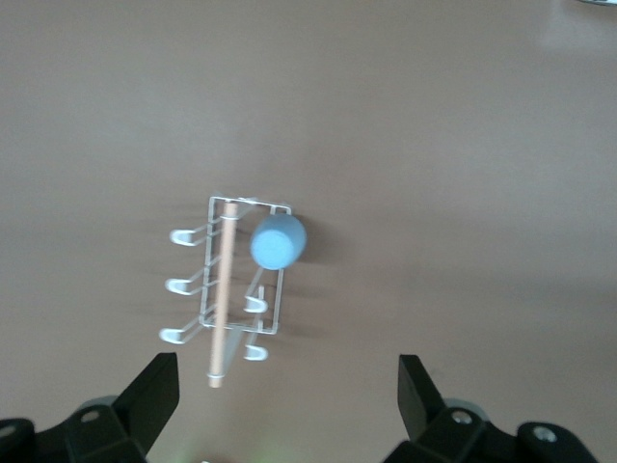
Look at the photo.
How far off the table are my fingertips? Approx. 48.3 cm.
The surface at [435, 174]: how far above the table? Approx. 0.0 cm.
